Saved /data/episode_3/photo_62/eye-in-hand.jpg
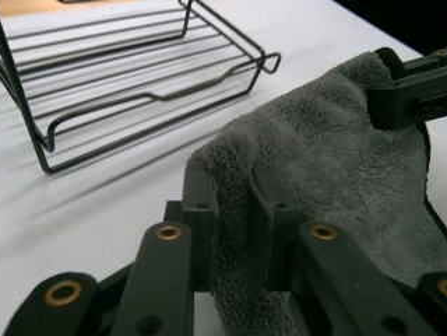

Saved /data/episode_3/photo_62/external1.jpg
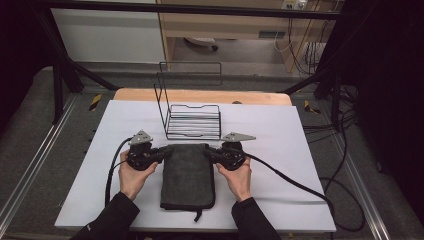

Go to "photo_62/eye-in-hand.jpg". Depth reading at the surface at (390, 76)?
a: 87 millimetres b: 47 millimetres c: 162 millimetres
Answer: c
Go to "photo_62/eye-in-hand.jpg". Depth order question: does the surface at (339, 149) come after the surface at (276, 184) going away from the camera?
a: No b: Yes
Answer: b
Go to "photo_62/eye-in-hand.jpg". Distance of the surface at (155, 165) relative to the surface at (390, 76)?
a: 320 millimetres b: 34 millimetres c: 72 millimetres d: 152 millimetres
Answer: d
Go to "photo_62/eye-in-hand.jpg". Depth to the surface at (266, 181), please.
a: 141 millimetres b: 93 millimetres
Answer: b
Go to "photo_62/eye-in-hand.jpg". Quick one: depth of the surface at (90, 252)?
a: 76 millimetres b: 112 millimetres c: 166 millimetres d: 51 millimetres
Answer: c
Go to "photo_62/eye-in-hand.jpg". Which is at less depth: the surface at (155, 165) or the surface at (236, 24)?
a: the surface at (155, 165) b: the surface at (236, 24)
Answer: a
